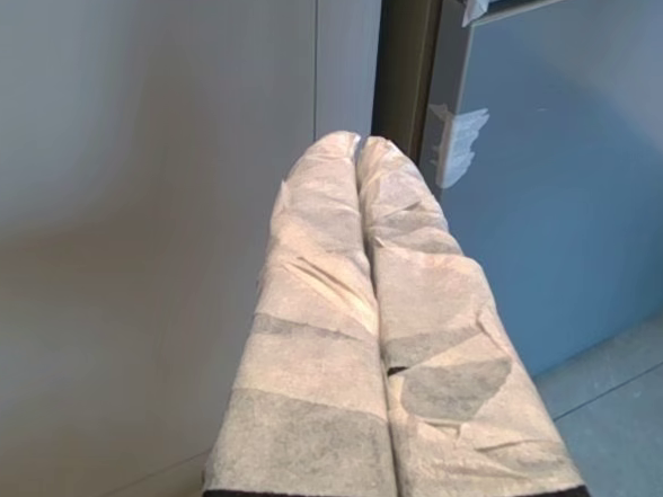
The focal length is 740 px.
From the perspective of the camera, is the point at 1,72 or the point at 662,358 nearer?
the point at 1,72

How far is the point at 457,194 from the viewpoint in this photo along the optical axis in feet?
2.573

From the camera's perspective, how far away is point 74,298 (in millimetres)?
734

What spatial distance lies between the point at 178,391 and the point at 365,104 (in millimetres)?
447

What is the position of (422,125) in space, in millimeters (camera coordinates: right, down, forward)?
(90, -128, 762)

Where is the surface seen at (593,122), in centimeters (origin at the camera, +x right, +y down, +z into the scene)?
(28.4, -14.0, 82.3)

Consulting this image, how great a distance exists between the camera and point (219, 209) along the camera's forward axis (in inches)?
29.54

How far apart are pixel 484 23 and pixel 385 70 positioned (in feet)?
0.503

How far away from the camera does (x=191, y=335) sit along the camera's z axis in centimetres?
87.9

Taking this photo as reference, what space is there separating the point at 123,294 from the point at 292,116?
257 millimetres

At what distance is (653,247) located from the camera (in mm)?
1176

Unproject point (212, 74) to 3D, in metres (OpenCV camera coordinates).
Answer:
(-0.105, -0.151, 0.625)

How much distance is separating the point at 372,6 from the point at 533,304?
58.3cm

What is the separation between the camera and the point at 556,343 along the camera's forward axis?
4.098 ft

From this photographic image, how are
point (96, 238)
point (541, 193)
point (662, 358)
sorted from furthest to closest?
1. point (662, 358)
2. point (541, 193)
3. point (96, 238)

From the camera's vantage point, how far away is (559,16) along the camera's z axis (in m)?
0.669

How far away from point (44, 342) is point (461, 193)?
1.515 ft

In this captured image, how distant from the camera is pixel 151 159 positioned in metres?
0.657

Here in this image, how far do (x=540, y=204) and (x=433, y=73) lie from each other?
265 millimetres

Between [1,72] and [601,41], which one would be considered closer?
[1,72]

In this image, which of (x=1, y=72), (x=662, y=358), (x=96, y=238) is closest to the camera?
(x=1, y=72)

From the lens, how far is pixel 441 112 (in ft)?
2.336
